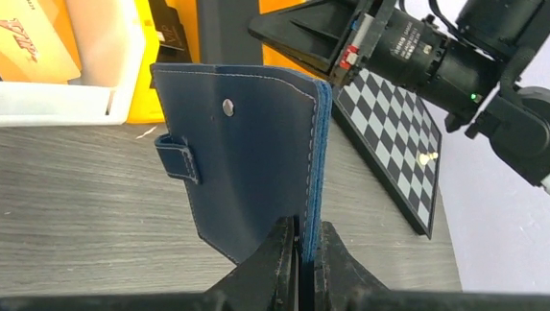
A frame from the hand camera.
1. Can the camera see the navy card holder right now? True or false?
True.
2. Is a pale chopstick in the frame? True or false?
False.
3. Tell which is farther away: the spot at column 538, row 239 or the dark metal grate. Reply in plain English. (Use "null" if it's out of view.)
null
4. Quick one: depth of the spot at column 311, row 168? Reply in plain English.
The estimated depth of the spot at column 311, row 168 from the camera is 119 mm.
